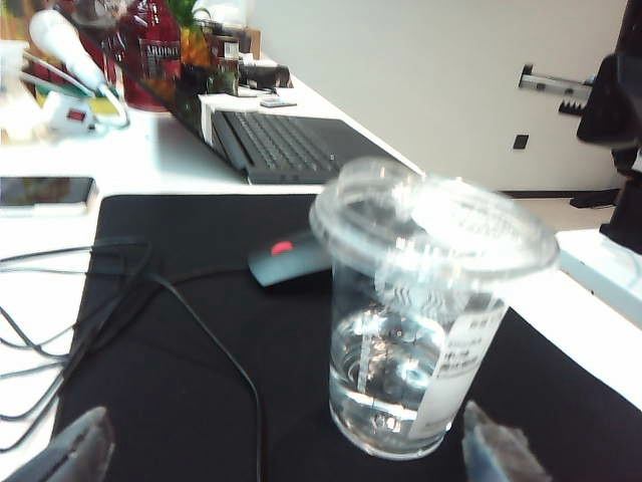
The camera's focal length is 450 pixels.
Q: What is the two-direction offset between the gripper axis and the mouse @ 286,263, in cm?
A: 2.2 to the left; 8.5 down
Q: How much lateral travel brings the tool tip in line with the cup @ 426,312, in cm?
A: 4.2 to the right
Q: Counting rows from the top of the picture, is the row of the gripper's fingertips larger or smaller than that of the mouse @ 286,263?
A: larger
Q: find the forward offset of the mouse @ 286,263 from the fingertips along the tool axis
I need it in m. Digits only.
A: 0.201
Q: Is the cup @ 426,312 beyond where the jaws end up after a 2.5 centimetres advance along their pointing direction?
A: yes
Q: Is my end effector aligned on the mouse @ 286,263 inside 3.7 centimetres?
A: no
